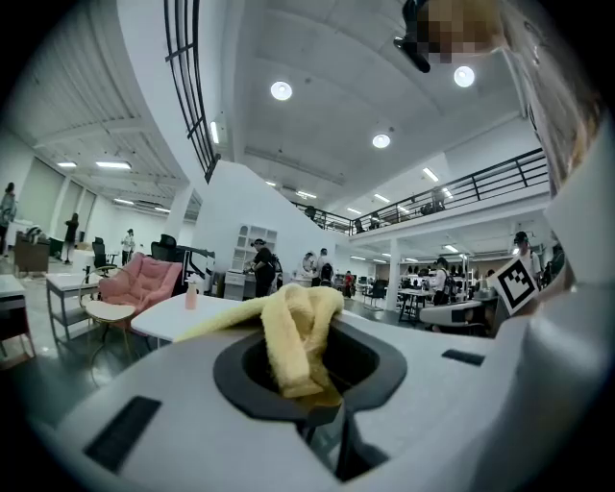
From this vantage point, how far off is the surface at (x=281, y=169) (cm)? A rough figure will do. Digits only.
726
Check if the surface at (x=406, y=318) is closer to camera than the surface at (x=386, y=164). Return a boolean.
true
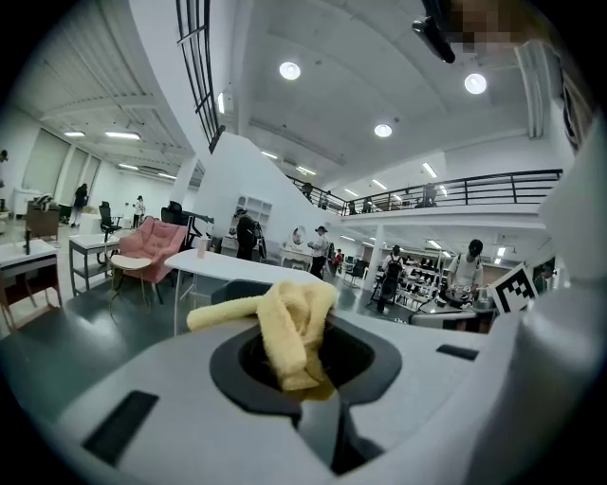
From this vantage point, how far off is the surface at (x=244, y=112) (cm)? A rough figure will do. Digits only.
423
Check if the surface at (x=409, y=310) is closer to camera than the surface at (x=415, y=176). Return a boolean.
true
